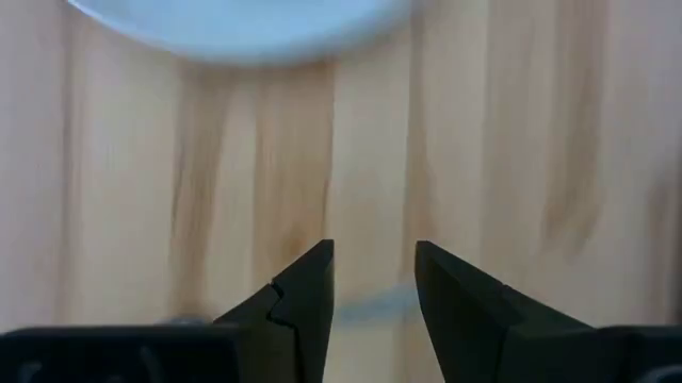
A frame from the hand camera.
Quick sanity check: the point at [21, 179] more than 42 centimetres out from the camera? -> no
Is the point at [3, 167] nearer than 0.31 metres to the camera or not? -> yes
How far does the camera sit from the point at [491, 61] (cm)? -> Depth: 20.8 centimetres.
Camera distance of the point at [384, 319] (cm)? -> Looks like 20.6 centimetres.
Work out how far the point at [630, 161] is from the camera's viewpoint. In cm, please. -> Approximately 22.2 centimetres.
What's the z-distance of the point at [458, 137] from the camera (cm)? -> Estimated at 20.7 centimetres.
